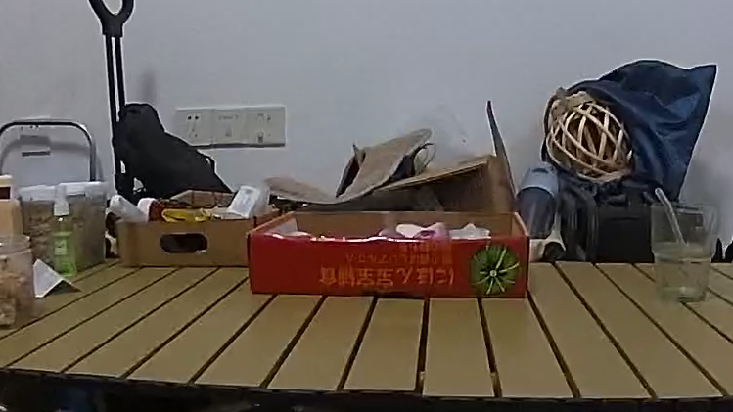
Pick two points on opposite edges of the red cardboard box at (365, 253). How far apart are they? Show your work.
True span ≈ 31.8 cm
Edges: (247, 251), (527, 256)
Span in the image = √((527 − 247)² + (256 − 251)²) = 280 px
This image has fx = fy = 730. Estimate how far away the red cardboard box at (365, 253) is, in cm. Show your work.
Depth = focal length × true span ÷ span in the image = 730 × 31.8 ÷ 280 = 82.9 cm
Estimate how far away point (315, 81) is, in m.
1.58
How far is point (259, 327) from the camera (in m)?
0.71
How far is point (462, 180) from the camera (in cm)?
119.4
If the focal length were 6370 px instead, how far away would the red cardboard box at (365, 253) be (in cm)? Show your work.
Depth = focal length × true span ÷ span in the image = 6370 × 31.8 ÷ 280 = 723.5 cm
